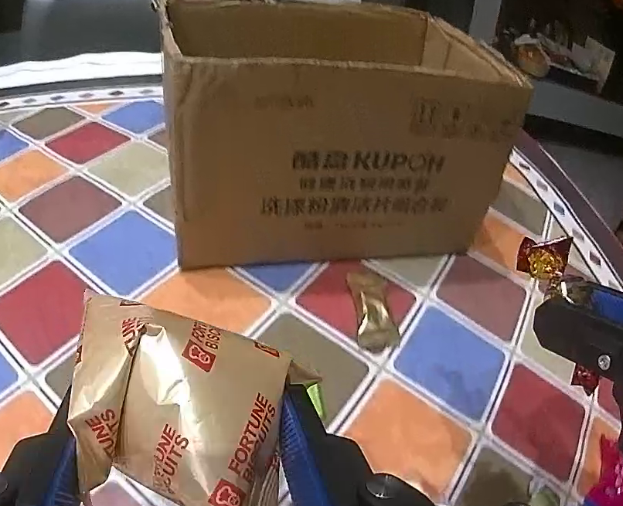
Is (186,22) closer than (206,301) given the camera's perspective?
No

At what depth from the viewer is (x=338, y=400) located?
0.866ft

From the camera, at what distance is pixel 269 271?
0.33 metres

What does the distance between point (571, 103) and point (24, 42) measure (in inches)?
97.58

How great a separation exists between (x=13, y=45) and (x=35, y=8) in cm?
256.6

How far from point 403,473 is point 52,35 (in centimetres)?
71.4

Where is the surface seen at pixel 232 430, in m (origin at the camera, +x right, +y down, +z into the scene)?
(-0.015, 0.035, 0.089)

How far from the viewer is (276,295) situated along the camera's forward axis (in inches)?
12.34

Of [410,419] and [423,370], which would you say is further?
[423,370]

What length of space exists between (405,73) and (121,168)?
266 mm

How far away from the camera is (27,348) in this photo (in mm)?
245

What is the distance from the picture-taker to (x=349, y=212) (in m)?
0.31

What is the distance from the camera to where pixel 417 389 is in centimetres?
27.8

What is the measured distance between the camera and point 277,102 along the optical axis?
0.24m

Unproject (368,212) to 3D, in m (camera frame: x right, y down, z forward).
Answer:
(0.038, -0.026, 0.316)

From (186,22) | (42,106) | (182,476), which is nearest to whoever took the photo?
(182,476)

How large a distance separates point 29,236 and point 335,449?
1.036 feet

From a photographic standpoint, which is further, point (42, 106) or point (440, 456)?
point (42, 106)

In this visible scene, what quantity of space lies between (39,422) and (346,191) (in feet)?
0.75

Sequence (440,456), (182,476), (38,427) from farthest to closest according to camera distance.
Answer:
(440,456), (38,427), (182,476)

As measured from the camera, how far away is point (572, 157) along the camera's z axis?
236.8 cm

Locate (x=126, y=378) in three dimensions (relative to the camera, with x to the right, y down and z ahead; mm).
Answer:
(-36, 25, 87)

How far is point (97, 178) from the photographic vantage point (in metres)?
0.38
